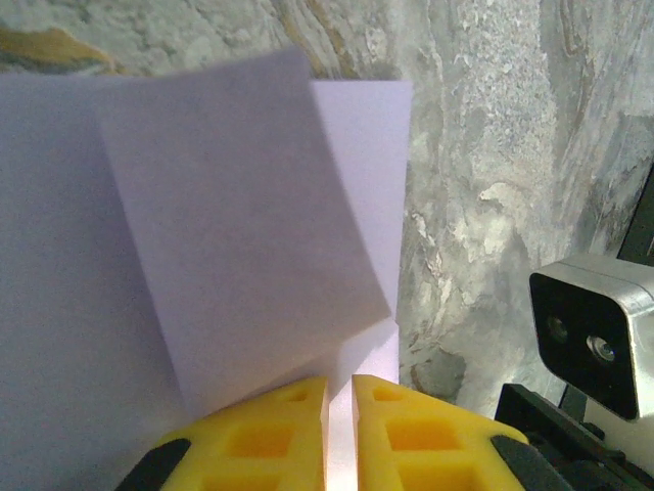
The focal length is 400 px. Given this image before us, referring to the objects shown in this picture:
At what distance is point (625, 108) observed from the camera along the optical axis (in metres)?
0.25

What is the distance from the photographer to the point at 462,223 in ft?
0.42

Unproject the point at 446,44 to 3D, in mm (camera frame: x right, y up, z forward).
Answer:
(28, 49, 97)

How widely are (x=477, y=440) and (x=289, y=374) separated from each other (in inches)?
1.62

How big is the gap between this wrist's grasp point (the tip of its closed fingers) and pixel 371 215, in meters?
0.04

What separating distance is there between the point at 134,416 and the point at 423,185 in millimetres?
83

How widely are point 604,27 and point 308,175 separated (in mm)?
182

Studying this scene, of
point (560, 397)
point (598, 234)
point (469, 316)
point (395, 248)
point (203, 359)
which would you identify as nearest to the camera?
point (203, 359)

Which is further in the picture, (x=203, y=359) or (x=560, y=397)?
(x=560, y=397)

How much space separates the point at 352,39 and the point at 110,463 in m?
0.09

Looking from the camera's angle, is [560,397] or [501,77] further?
[560,397]

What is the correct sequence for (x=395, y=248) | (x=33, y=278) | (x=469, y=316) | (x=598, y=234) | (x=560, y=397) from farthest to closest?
(x=560, y=397), (x=598, y=234), (x=469, y=316), (x=395, y=248), (x=33, y=278)

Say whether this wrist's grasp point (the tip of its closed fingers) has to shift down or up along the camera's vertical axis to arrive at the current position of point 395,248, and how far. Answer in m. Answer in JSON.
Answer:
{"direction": "up", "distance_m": 0.035}

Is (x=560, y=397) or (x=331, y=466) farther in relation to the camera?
(x=560, y=397)

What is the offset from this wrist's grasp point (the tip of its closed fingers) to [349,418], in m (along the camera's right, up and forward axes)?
(0.003, -0.011, 0.014)

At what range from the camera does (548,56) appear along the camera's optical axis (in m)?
0.14

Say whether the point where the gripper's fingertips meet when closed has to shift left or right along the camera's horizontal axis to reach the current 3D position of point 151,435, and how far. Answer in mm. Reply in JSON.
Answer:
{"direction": "left", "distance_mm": 32}

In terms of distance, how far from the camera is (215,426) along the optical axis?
68 mm

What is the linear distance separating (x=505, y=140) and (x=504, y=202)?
2.4 cm

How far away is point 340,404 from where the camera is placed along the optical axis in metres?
0.10

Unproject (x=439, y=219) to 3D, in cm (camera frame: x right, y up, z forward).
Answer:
(3.1, 0.8, 11.7)

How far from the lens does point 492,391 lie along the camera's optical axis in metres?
0.20

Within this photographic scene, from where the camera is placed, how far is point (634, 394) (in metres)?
0.12

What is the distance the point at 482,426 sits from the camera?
0.07 metres

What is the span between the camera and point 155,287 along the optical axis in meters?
0.06

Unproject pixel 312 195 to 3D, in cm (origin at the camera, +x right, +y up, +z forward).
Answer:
(-0.4, 1.0, 7.9)

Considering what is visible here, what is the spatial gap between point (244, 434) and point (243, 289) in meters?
0.03
